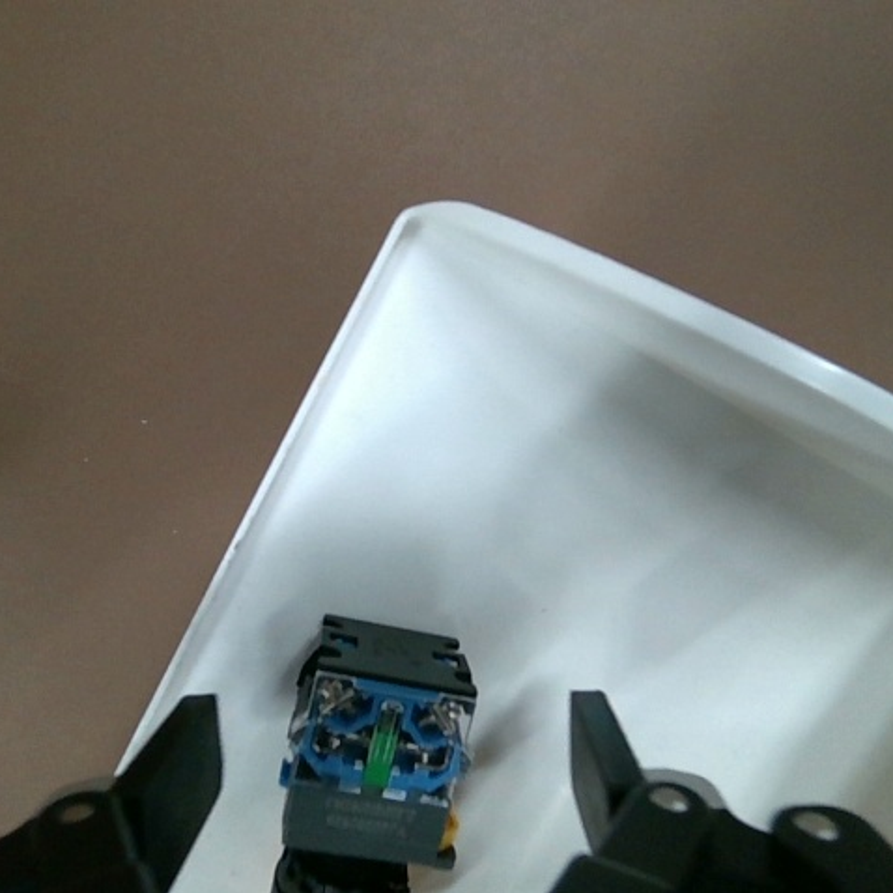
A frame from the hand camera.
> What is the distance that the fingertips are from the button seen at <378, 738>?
~0.010 metres
